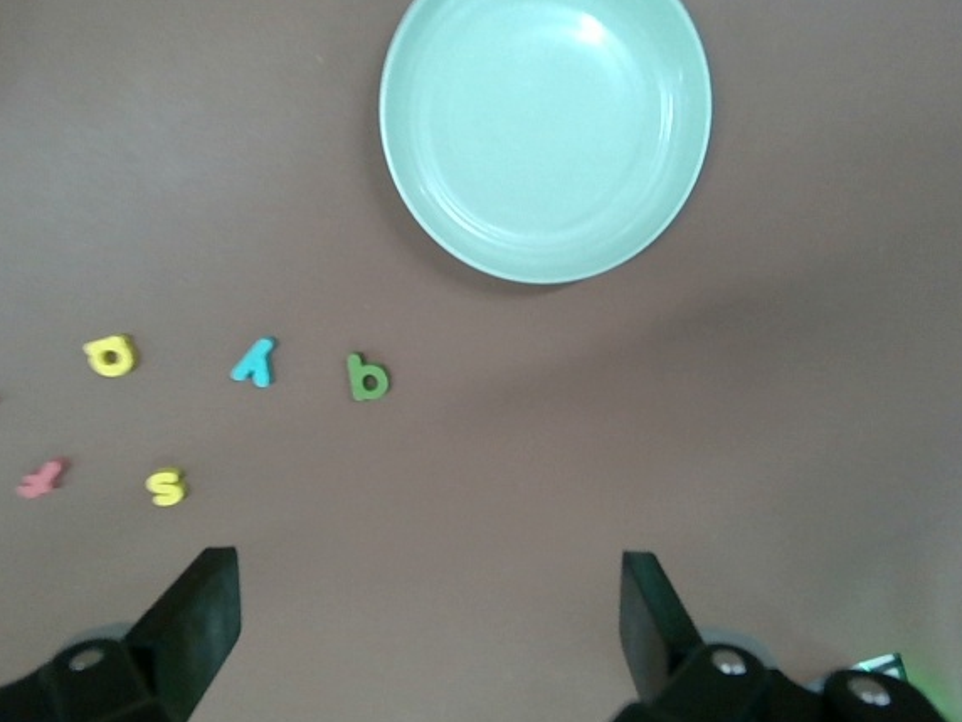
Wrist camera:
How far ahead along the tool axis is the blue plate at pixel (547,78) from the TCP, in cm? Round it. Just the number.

26

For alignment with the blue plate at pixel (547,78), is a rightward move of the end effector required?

Yes.

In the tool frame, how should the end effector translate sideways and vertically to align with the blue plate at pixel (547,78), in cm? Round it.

right by 6 and up by 18

